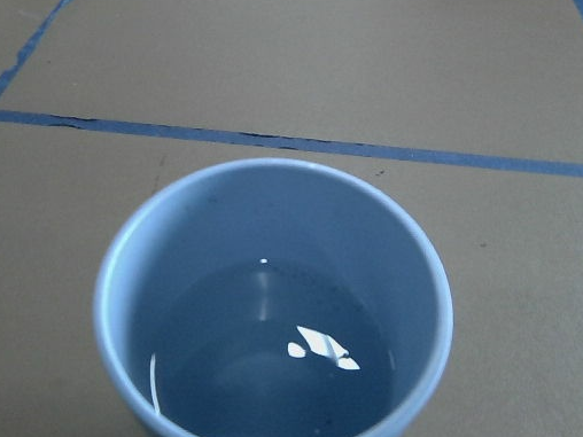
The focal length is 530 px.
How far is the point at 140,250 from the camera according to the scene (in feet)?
0.475

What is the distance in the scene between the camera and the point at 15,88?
1.080 ft

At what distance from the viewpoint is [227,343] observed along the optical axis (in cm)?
21.3

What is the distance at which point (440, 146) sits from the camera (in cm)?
31.1

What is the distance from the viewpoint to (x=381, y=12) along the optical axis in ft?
1.338

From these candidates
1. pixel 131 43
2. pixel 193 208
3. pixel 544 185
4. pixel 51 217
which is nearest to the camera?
pixel 193 208

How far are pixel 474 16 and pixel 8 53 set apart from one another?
342mm

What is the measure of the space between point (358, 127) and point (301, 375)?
16.4 centimetres

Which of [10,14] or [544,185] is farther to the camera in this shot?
[10,14]

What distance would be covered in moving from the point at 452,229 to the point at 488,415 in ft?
0.302

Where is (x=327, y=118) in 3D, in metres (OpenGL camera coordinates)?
(0.022, 0.061, -0.323)

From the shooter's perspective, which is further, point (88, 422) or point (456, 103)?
point (456, 103)

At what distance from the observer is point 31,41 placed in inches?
14.35

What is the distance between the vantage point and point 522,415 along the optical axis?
21.2 centimetres

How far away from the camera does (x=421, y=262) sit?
0.141 metres

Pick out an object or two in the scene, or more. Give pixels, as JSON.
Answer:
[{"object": "light blue cup", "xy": [181, 272]}]

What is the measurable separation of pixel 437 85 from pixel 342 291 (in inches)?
8.21

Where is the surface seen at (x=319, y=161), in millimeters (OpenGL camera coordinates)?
(16, 32, -298)
